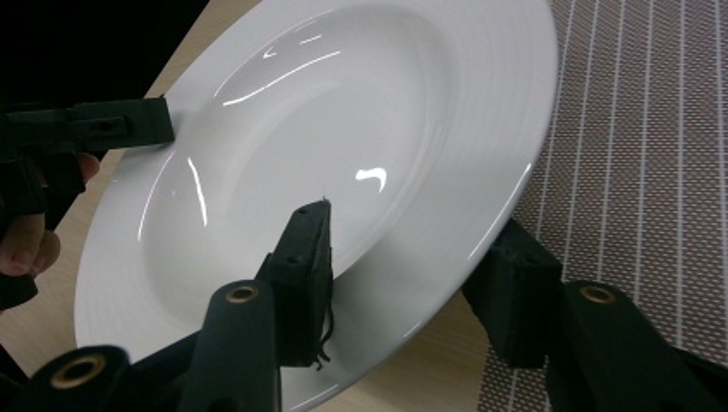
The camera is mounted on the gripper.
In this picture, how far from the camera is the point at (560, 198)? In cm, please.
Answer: about 17.7 cm
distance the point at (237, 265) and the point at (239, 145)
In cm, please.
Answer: about 6.7 cm
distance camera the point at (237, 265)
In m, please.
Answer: about 0.158 m
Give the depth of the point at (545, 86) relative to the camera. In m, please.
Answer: about 0.081 m
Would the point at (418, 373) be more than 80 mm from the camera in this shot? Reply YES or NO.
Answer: YES
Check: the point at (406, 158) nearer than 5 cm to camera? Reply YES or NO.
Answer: NO
